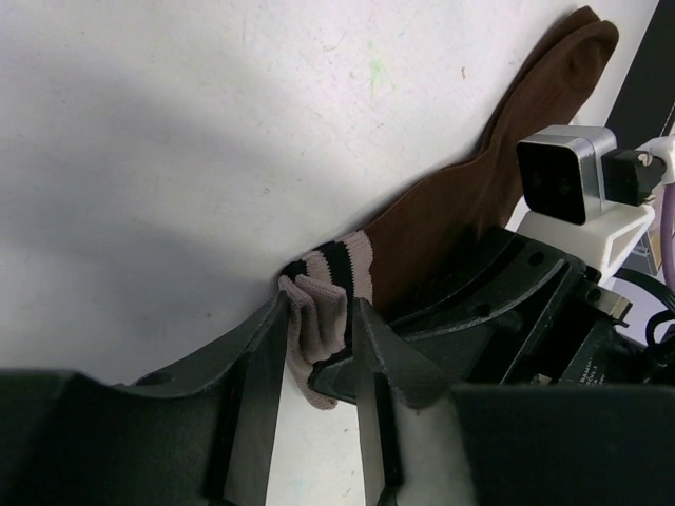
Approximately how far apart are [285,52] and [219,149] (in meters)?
0.039

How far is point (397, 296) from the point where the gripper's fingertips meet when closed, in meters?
0.076

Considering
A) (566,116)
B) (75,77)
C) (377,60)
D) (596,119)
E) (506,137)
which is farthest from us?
(596,119)

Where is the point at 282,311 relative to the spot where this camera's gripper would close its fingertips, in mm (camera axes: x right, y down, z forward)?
(-11, 0, -20)

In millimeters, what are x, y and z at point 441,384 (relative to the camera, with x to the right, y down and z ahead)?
(19, 23, 74)

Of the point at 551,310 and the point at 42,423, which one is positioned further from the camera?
the point at 551,310

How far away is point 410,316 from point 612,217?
0.348ft

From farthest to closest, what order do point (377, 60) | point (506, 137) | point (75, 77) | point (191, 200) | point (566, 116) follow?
point (566, 116)
point (506, 137)
point (377, 60)
point (191, 200)
point (75, 77)

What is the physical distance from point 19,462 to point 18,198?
91 millimetres

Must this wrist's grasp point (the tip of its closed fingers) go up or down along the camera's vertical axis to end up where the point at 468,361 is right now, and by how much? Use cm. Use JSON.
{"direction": "down", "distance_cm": 3.0}

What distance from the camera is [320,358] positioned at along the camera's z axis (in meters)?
0.177

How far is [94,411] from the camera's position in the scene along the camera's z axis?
1.44 inches

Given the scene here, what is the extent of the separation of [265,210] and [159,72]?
0.055 meters

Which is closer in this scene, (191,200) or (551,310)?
(191,200)

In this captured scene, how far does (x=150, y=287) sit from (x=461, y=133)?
6.74 inches

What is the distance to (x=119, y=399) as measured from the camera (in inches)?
1.60

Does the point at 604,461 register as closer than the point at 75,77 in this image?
Yes

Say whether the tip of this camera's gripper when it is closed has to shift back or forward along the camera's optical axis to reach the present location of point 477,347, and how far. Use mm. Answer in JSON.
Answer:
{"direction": "forward", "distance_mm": 38}

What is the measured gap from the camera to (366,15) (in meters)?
0.152

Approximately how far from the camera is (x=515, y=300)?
0.570 ft

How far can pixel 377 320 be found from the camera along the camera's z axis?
11.6cm

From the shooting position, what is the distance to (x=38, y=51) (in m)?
0.093

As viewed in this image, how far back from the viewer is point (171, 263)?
0.131 meters

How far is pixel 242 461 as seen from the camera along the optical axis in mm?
77

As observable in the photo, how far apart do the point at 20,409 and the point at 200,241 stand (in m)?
0.106

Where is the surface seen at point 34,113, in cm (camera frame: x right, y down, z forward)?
(-7.1, -3.3, 9.6)

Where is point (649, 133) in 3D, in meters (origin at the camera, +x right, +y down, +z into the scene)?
(0.269, -0.105, 0.351)
